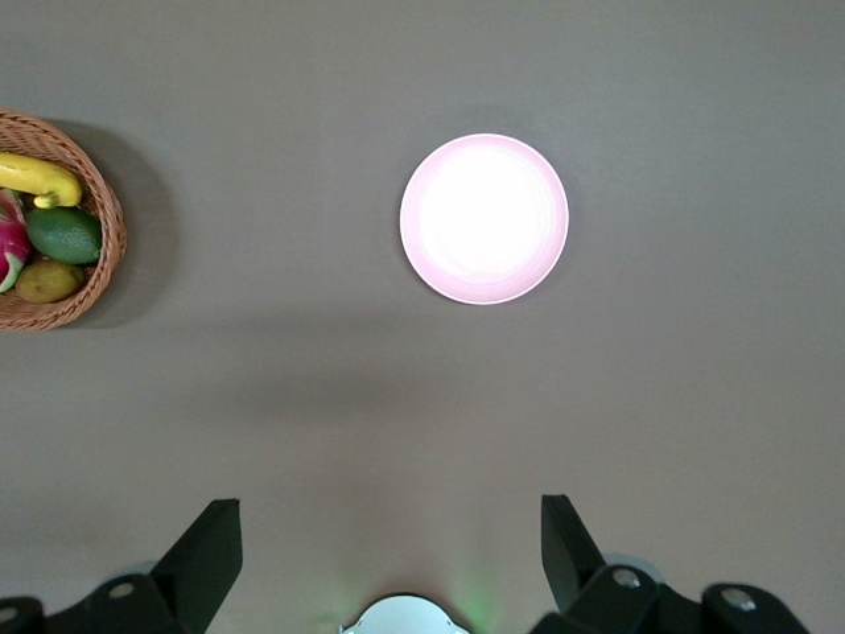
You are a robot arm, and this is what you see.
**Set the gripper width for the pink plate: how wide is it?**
Edge to edge, the pink plate spans 20.0 centimetres.

